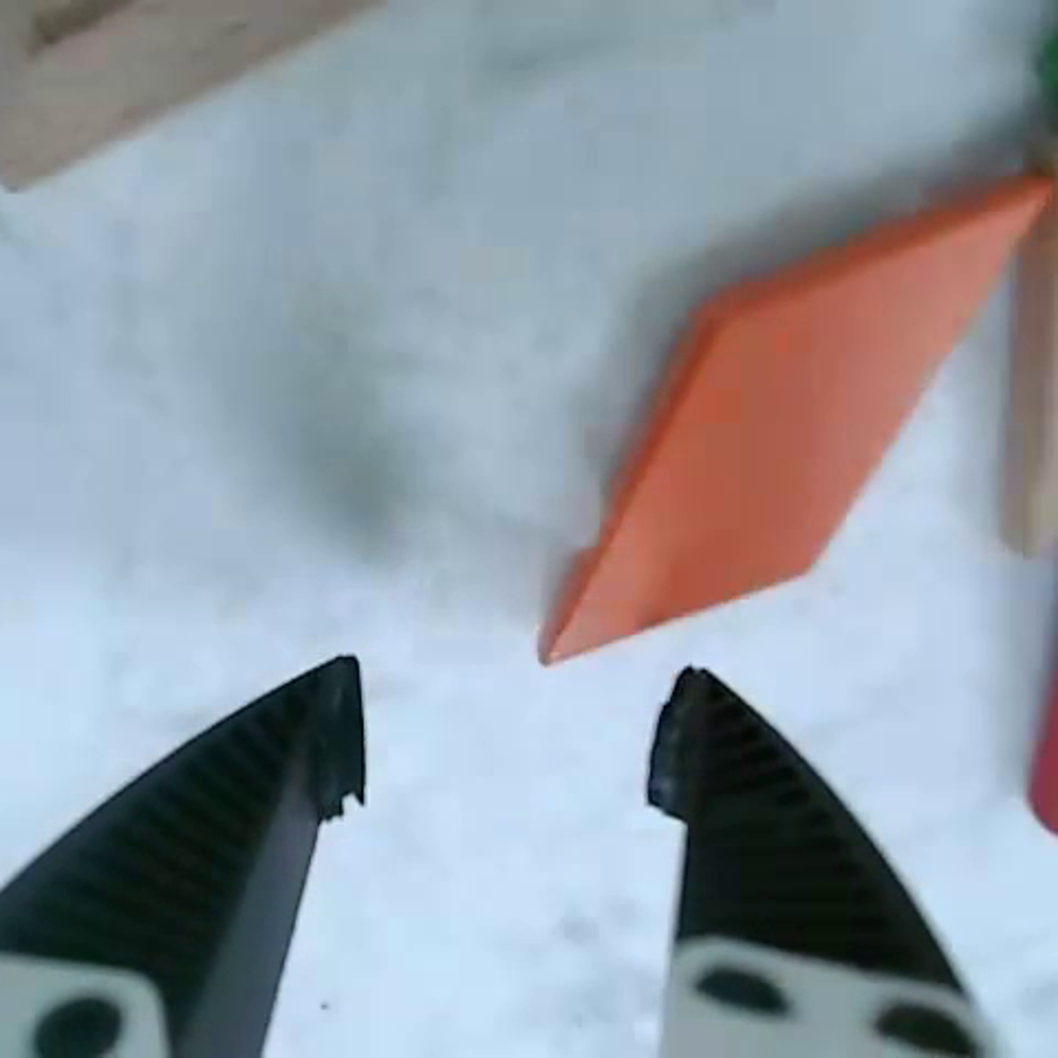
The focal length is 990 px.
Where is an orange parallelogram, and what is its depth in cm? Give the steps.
Pixel: (801, 369)
Opposite edges: (684, 345), (872, 468)
Span in the image = √((872 - 684)² + (468 - 345)²) = 225 px
Real span ≈ 2.8 cm
Distance from the camera = focal length × real span / span in the image = 990 × 2.8 / 225 = 12.3 cm
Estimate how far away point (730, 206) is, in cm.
11.0
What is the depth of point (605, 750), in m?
0.145
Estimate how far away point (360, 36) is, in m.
0.105
